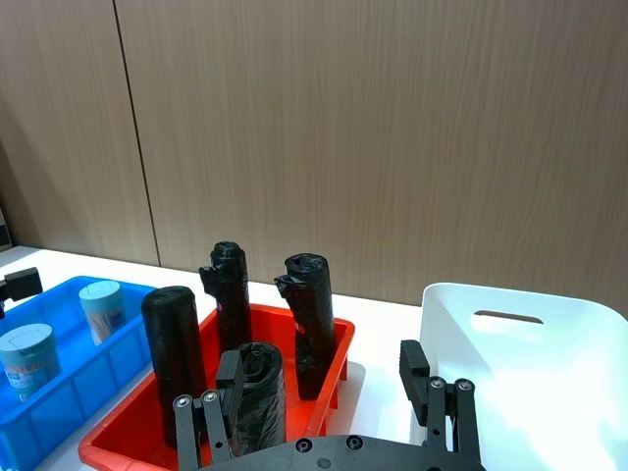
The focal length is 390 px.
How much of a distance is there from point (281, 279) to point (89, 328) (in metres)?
0.298

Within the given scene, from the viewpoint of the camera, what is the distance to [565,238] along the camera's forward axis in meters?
0.530

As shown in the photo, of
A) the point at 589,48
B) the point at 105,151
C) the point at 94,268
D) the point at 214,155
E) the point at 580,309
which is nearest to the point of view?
the point at 580,309

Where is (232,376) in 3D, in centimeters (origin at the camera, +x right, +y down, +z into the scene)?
(-3.0, 5.3, 14.6)

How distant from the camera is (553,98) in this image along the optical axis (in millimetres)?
478

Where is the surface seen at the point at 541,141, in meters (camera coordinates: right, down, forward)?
(0.298, -0.122, 0.498)

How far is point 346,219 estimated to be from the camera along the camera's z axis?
0.615 m

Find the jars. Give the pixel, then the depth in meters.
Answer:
(26, 359), 0.397 meters

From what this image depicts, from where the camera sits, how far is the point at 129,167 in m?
0.701

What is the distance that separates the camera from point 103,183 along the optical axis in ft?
2.395

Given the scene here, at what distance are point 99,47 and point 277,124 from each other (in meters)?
0.327

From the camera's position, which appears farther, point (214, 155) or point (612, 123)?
point (214, 155)

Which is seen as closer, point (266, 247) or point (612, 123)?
point (612, 123)

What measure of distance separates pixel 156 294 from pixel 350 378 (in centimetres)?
26.1

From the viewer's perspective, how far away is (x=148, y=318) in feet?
1.080

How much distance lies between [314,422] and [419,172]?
374mm

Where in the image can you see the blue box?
[60,402]

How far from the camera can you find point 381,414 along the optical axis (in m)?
0.424

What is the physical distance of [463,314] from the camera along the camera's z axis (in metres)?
0.457
